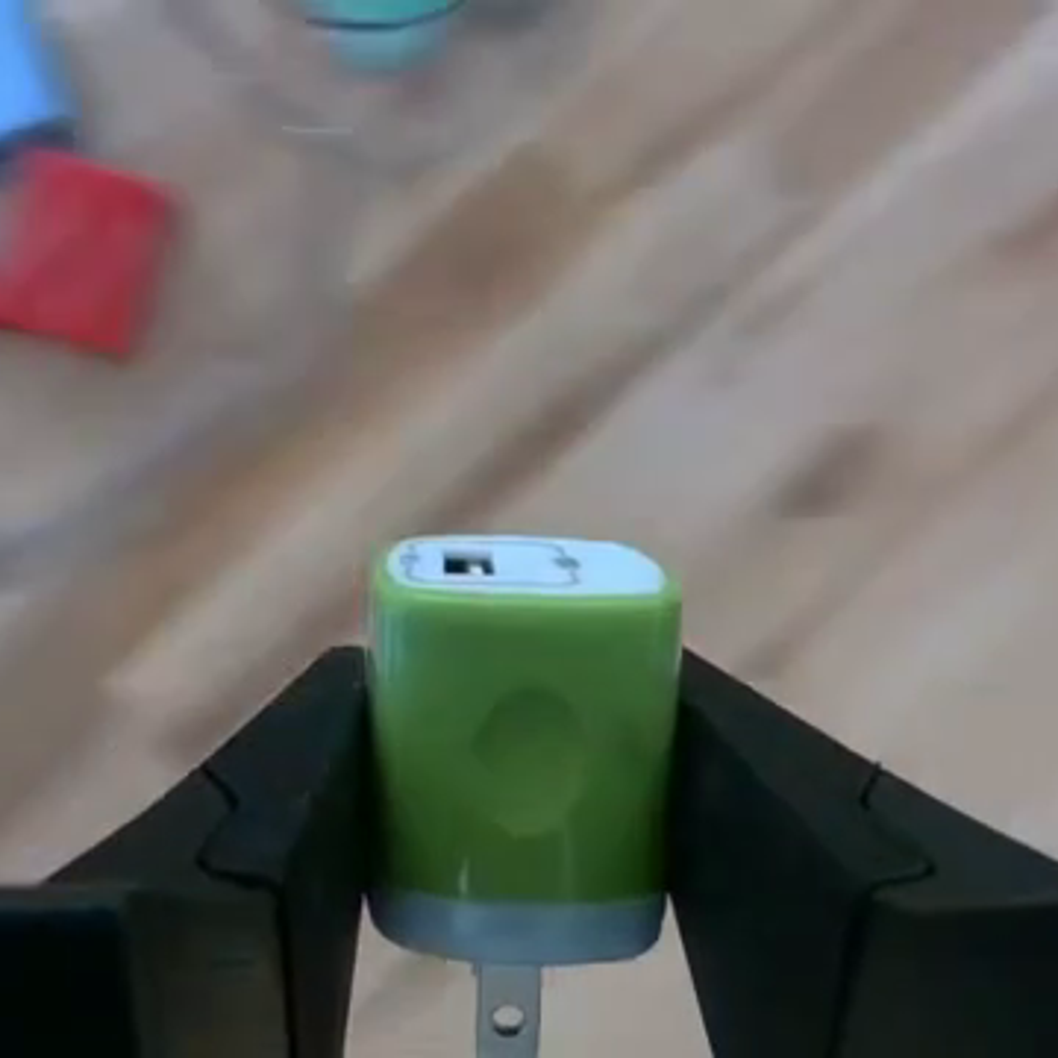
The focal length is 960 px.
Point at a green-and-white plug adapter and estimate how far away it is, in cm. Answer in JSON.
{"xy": [527, 621], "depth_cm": 8.4}
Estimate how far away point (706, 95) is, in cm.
32.1
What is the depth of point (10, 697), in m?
0.316
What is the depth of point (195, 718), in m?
0.314
